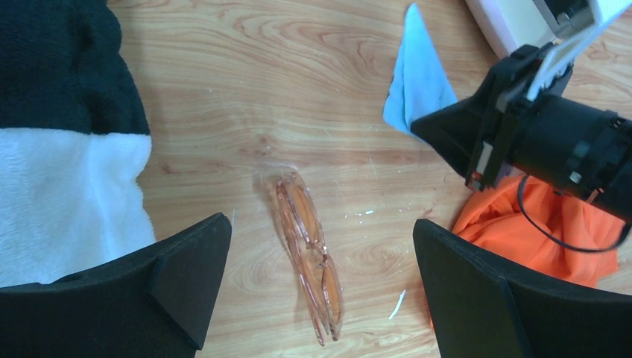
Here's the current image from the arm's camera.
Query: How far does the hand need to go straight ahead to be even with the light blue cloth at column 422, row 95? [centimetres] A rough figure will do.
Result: 21
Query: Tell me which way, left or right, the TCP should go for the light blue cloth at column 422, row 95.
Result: right
